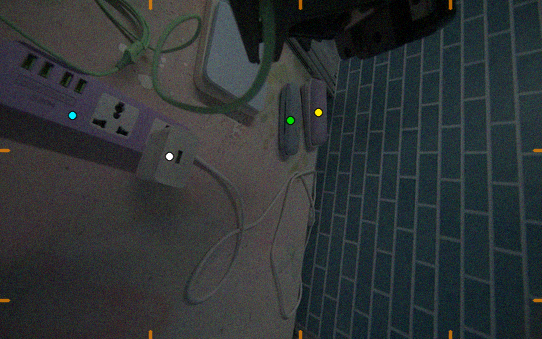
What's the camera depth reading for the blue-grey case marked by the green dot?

From the lens, the blue-grey case marked by the green dot is about 17.0 inches away.

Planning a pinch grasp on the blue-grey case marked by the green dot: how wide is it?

Side to side, the width of the blue-grey case marked by the green dot is about 2.0 inches.

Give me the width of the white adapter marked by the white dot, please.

The white adapter marked by the white dot is roughly 2.2 inches across.

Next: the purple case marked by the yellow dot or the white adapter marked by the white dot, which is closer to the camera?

Comparing the purple case marked by the yellow dot and the white adapter marked by the white dot, the smaller distance from the camera belongs to the white adapter.

